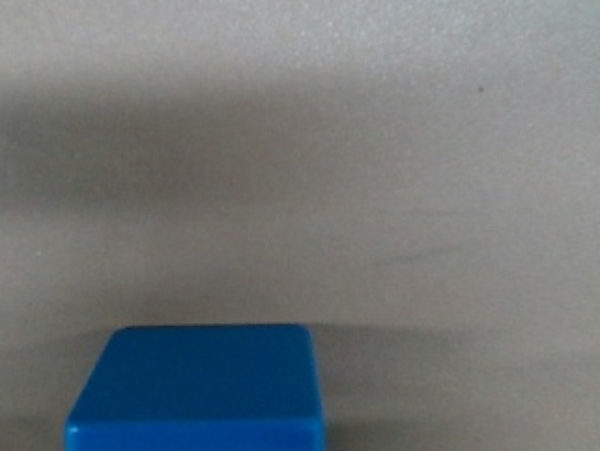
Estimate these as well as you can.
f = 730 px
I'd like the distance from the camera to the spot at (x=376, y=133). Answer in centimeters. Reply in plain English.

Approximately 17.0 centimetres.

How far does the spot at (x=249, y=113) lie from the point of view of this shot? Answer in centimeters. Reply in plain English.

16.8 centimetres.

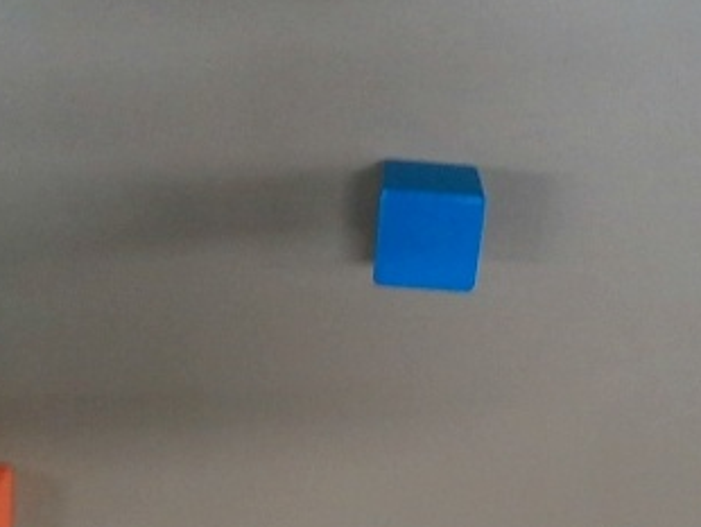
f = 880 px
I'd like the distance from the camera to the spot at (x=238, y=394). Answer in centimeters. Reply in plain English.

Approximately 51.5 centimetres.

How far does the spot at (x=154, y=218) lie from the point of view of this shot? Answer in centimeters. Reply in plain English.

47.4 centimetres.

